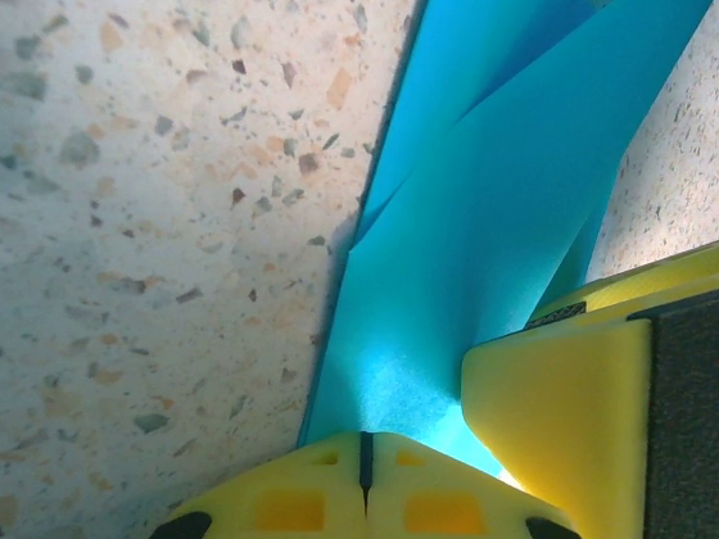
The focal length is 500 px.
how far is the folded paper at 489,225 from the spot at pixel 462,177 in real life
Around 1.4cm.

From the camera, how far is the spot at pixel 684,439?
Around 6.0cm.

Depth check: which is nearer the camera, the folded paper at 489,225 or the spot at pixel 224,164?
The spot at pixel 224,164.

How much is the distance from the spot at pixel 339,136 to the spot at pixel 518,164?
Around 4.4cm.

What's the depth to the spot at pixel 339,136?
Around 7.3cm.

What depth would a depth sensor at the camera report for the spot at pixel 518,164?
Around 10.1cm.

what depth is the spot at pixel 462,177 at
Around 9.1cm.

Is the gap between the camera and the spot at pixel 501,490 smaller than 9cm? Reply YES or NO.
YES.

